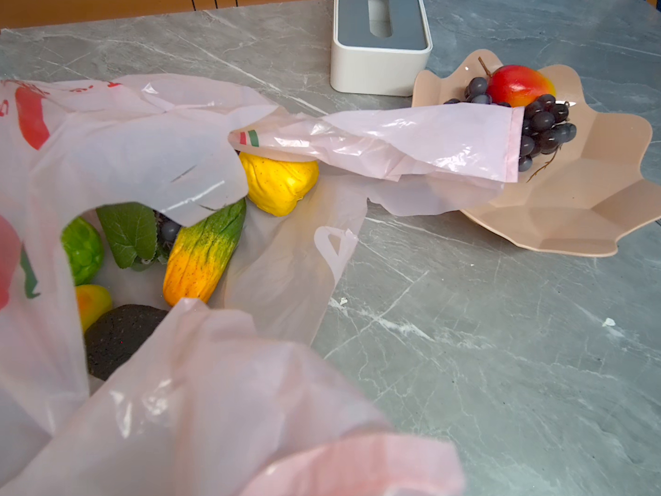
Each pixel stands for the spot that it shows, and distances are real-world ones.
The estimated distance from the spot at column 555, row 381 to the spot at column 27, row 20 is 820 millimeters.
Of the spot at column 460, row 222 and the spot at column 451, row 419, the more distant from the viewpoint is the spot at column 460, row 222.
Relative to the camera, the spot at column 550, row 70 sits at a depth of 374 millimeters.
